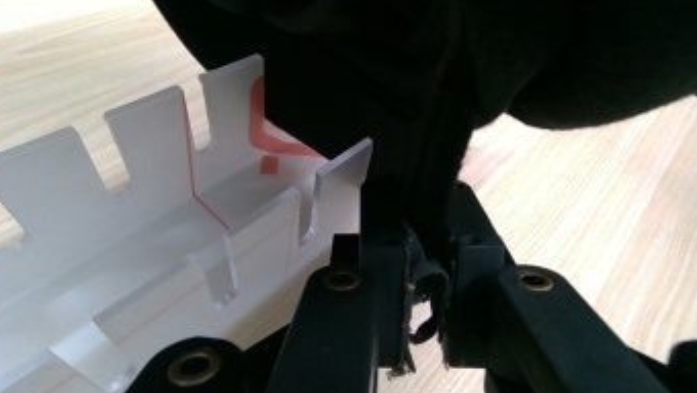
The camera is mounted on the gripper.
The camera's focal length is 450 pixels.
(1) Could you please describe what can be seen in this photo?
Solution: A dark two-fingered gripper reaches in from the bottom of the view, close to a large piece of black fabric. To the left is a pale, translucent plastic holder with notched walls and red markings. Everything is over a light wood-grain surface.
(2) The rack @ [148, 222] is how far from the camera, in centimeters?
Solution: 20
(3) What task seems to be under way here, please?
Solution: The gripper seems to be handling a piece of black fabric next to the notched holder.
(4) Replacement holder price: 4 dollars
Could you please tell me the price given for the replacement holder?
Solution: 4 dollars
